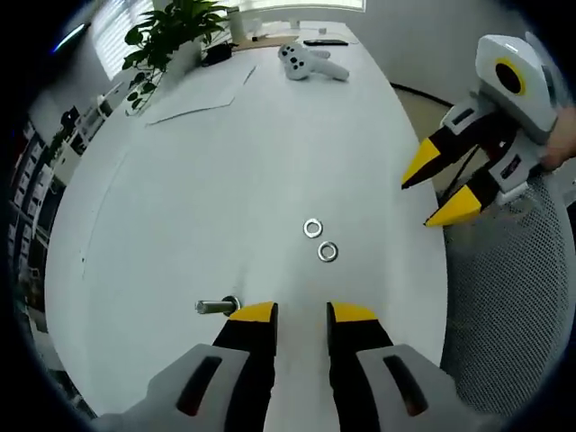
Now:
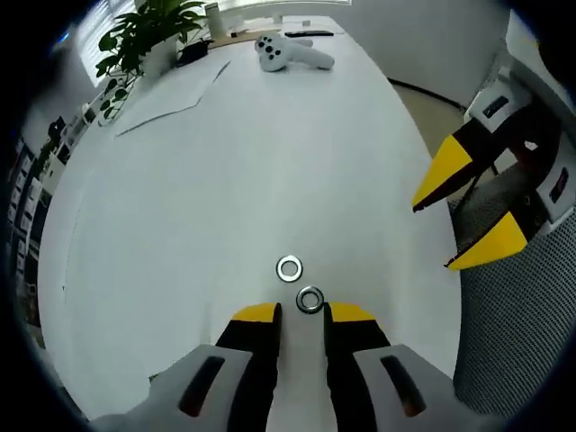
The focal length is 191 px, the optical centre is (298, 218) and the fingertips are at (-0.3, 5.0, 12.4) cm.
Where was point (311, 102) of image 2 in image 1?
[329, 109]
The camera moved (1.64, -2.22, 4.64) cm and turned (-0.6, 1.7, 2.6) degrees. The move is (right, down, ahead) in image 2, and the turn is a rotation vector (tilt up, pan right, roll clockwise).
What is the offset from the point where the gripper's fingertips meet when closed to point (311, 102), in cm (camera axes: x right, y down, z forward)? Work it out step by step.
Same point in image 1: (329, 109)
Lens distortion: too large to triangulate
Estimated depth ≈ 21.7 cm
Right of the camera ≈ 1.8 cm
Down from the camera ≈ -15.4 cm
From the fingertips = (right, down, depth) - fingertips = (1.8, -15.4, 21.7) - (-0.3, 5.0, 12.4) = (2.1, -20.4, 9.3) cm
Would closing now pinch that exact spot? no
